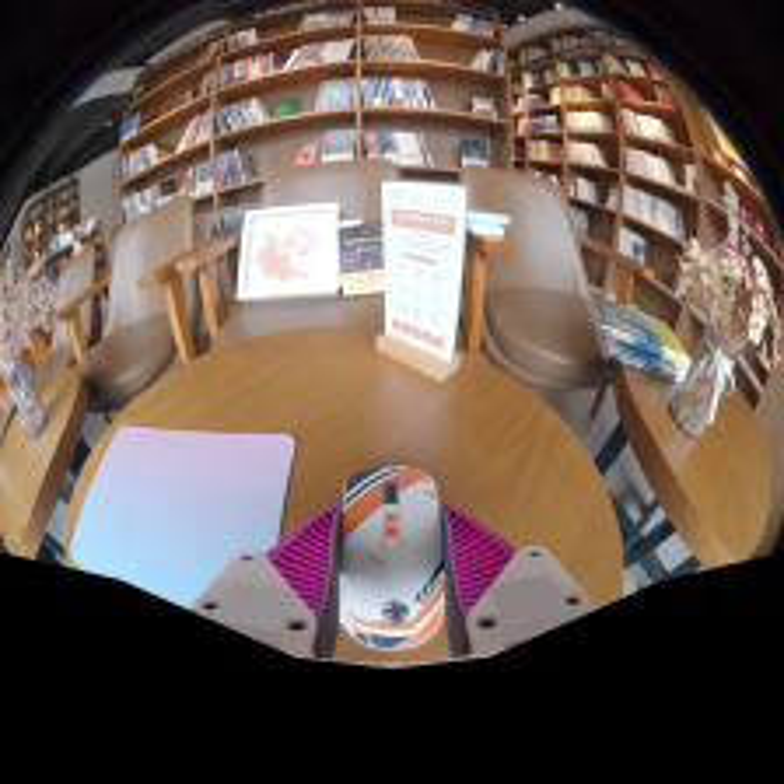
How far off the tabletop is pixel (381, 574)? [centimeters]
roughly 7.9 cm

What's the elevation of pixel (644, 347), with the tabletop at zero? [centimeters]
roughly 3.3 cm

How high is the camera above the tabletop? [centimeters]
roughly 22.0 cm

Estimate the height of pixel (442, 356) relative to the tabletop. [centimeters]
roughly 2.0 cm

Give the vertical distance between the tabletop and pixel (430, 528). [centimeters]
roughly 8.2 cm

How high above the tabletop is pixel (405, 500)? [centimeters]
roughly 8.5 cm

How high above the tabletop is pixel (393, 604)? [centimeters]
roughly 7.0 cm

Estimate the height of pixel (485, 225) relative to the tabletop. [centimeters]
roughly 12.3 cm

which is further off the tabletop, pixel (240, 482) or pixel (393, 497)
pixel (393, 497)

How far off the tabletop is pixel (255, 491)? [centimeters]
roughly 0.0 cm

